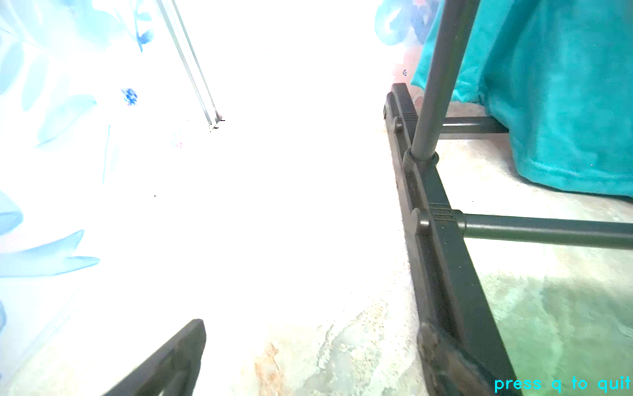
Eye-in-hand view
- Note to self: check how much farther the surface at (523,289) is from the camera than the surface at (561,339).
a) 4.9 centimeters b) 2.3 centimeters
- b) 2.3 centimeters
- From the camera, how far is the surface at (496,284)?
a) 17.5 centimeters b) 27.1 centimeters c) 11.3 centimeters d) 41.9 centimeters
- a) 17.5 centimeters
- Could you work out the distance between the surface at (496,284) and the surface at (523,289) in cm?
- 1.8 centimeters
